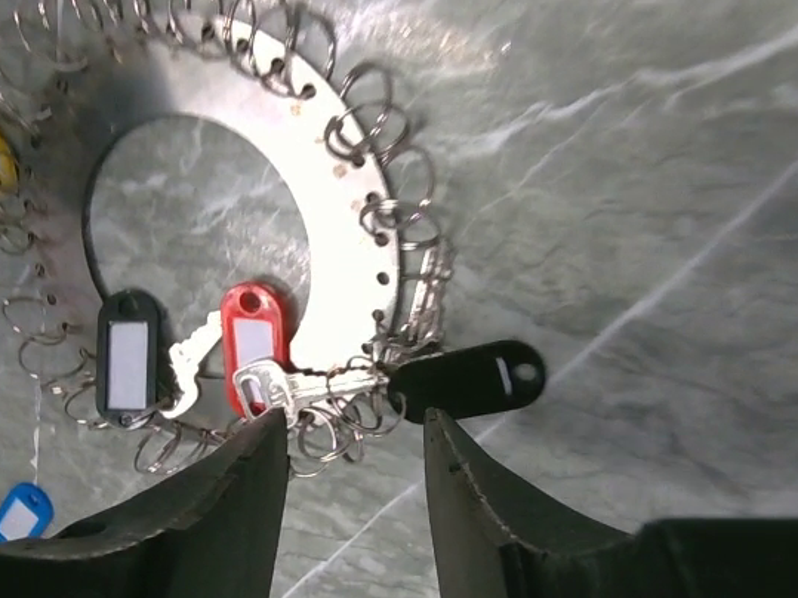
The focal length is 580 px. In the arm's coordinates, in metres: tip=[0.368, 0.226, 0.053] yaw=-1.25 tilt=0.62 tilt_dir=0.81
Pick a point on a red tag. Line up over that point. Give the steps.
Red tag: at (252, 308)
Where the gripper would land: (394, 372)
Error right in the image ≈ -0.048 m
Error up in the image ≈ 0.018 m
Image right, in the arm's axes = (cos(yaw), sin(yaw)) = (cos(-1.25), sin(-1.25)) = (0.315, -0.949)
Image up, in the arm's axes = (-sin(yaw), cos(yaw)) = (0.949, 0.315)
Move = error right * image right + error up * image up = -0.048 * (0.315, -0.949) + 0.018 * (0.949, 0.315) = (0.002, 0.051) m
New position = tip + move = (0.368, 0.226) + (0.002, 0.051) = (0.370, 0.277) m
Length of the move = sqrt(0.002^2 + 0.051^2) = 0.051 m
Lined up before moving (within 0.02 m)? 0.051 >= 0.02, so no
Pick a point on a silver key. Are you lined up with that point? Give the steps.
Silver key: at (187, 355)
Where the gripper would land: (394, 372)
Error right in the image ≈ -0.077 m
Error up in the image ≈ -0.003 m
Image right, in the arm's axes = (cos(yaw), sin(yaw)) = (cos(-1.25), sin(-1.25)) = (0.315, -0.949)
Image up, in the arm's axes = (-sin(yaw), cos(yaw)) = (0.949, 0.315)
Move = error right * image right + error up * image up = -0.077 * (0.315, -0.949) + (-0.003) * (0.949, 0.315) = (-0.027, 0.072) m
New position = tip + move = (0.368, 0.226) + (-0.027, 0.072) = (0.341, 0.298) m
Length of the move = sqrt((-0.027)^2 + 0.072^2) = 0.077 m
Lined up (within 0.02 m)? 0.077 >= 0.02, so no
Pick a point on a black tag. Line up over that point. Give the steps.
Black tag: at (492, 378)
Where the gripper would land: (394, 372)
Error right in the image ≈ 0.029 m
Error up in the image ≈ 0.002 m
Image right, in the arm's axes = (cos(yaw), sin(yaw)) = (cos(-1.25), sin(-1.25)) = (0.315, -0.949)
Image up, in the arm's axes = (-sin(yaw), cos(yaw)) = (0.949, 0.315)
Move = error right * image right + error up * image up = 0.029 * (0.315, -0.949) + 0.002 * (0.949, 0.315) = (0.011, -0.027) m
New position = tip + move = (0.368, 0.226) + (0.011, -0.027) = (0.379, 0.199) m
Length of the move = sqrt(0.011^2 + (-0.027)^2) = 0.029 m
Lined up before moving (within 0.02 m)? 0.029 >= 0.02, so no
